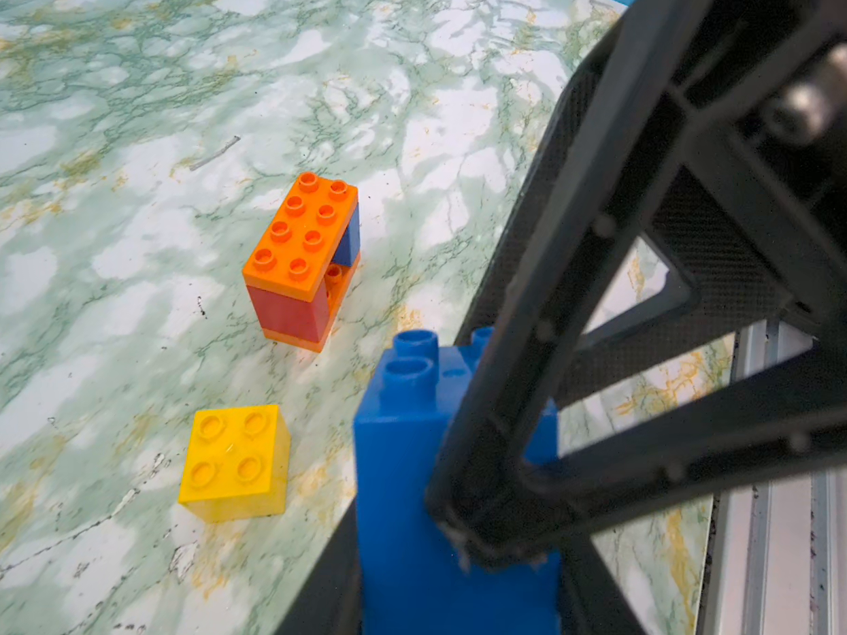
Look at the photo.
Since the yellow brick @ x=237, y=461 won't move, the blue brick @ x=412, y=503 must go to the left in the image to meet it.
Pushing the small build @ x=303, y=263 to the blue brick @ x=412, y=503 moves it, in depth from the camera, closer
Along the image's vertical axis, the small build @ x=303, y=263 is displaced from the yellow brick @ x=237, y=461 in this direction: up.
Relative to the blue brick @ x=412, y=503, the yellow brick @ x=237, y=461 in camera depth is farther.
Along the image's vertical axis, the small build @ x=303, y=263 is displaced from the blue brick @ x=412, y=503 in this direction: up.
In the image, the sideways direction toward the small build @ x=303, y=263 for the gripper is left.
